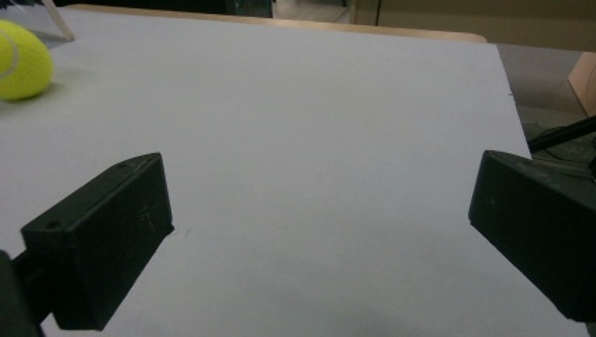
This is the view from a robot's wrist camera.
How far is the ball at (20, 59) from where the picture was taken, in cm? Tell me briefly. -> The camera sees the ball at (20, 59) at a depth of 25.6 cm.
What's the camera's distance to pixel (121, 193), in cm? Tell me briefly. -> The range from the camera to pixel (121, 193) is 6.6 cm.
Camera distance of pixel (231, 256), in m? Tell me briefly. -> The camera sees pixel (231, 256) at a depth of 0.149 m.
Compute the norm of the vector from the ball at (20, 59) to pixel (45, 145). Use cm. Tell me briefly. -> Taking depth into account, the ball at (20, 59) and pixel (45, 145) are 9.2 cm apart.
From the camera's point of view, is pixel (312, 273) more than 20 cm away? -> no
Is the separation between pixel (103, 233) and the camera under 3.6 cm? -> no
